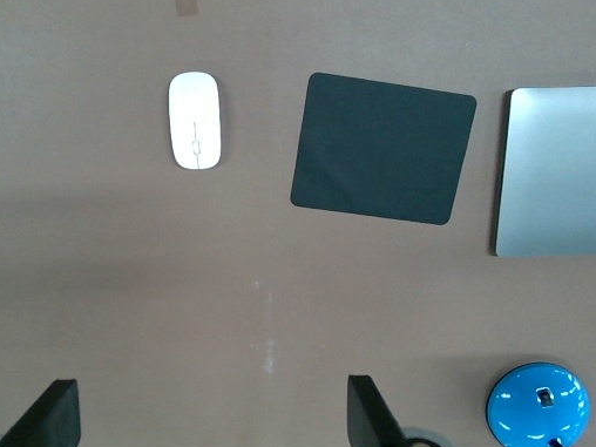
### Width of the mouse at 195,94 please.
5.8 cm.

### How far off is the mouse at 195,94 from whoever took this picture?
53.2 cm.

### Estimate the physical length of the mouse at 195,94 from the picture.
11.2 cm.

